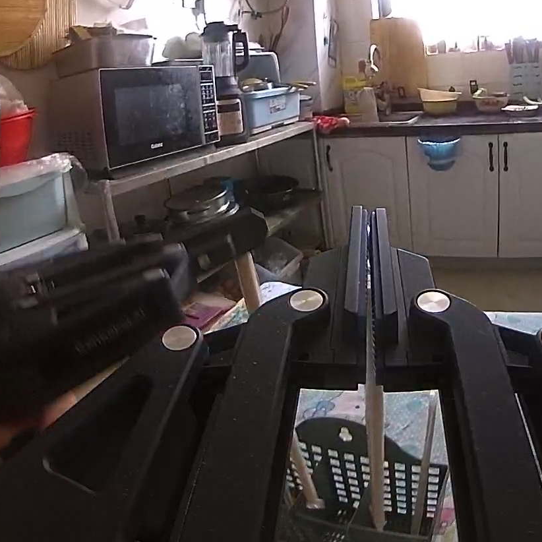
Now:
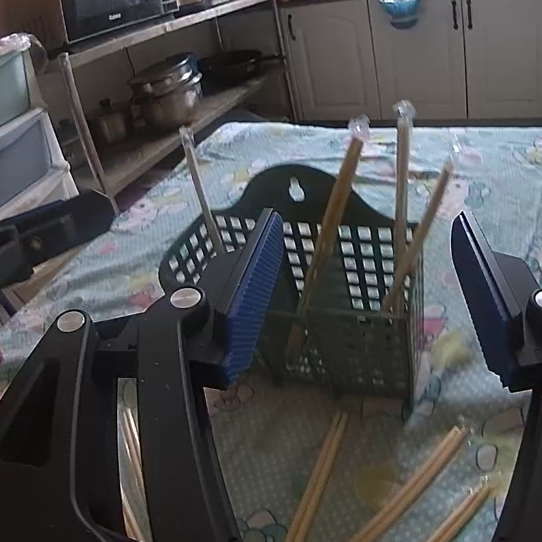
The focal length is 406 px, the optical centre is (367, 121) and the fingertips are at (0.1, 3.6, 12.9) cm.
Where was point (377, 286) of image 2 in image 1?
[406, 503]
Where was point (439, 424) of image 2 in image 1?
out of view
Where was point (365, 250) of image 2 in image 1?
[398, 475]
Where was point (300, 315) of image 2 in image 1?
[340, 527]
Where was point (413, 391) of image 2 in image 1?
out of view
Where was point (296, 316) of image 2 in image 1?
[336, 526]
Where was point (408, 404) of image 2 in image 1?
out of view
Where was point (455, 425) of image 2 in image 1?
out of view
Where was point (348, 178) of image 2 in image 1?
[379, 430]
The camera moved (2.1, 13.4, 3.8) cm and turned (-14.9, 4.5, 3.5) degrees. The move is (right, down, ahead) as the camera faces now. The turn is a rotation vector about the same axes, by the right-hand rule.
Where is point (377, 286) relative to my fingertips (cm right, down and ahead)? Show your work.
Match in image 1: (406, 503)
Lens distortion: too large to triangulate
Depth by eye: about 28.7 cm
Right of the camera: about 0.8 cm
Down from the camera: about 12.4 cm
Offset = (right, down, depth) - fingertips = (0.8, 12.4, 28.7) - (0.1, 3.6, 12.9) = (0.7, 8.8, 15.8) cm
If I closed now, would that point be between the fingertips? no
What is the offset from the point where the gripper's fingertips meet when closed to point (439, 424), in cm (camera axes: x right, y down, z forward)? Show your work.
Match in image 1: out of view, so can't triangulate
Depth by eye: about 21.7 cm
Right of the camera: about 5.0 cm
Down from the camera: about 20.8 cm
Offset = (right, down, depth) - fingertips = (5.0, 20.8, 21.7) - (0.1, 3.6, 12.9) = (4.9, 17.2, 8.8) cm
If I closed now, would that point be between the fingertips? no
